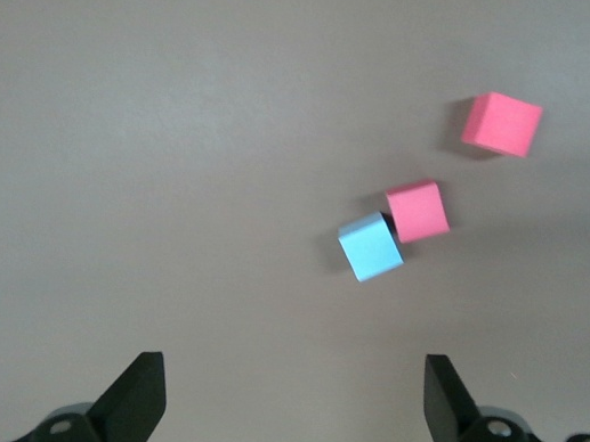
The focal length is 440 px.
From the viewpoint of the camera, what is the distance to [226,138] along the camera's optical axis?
590mm

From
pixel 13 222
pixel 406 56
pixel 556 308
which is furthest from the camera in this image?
pixel 13 222

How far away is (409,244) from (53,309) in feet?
1.705

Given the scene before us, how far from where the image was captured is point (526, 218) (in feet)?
1.866

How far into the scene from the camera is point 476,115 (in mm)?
522

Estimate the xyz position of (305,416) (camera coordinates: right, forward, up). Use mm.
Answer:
(16, 657, -289)

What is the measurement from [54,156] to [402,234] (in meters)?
0.477

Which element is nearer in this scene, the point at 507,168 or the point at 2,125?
the point at 507,168

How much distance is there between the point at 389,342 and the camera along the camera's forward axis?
0.621 meters

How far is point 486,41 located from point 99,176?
1.764 ft

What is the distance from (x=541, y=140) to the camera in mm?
548

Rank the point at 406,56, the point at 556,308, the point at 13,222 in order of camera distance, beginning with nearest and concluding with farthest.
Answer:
the point at 406,56 < the point at 556,308 < the point at 13,222

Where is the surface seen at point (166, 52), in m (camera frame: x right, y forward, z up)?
(-0.166, 0.576, 0.218)

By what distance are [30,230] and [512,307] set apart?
68.4 centimetres

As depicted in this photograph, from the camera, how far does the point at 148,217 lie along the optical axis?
2.039ft

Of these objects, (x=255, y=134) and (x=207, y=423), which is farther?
(x=207, y=423)

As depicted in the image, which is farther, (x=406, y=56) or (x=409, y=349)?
(x=409, y=349)

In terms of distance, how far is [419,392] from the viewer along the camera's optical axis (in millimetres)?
632

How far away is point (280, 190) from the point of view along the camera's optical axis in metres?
0.596

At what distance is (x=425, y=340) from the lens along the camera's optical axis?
0.615m

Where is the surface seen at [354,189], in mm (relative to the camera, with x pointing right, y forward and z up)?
(80, 585, 42)

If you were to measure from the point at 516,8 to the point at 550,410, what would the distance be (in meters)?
0.555

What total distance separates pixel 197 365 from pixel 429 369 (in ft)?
1.878
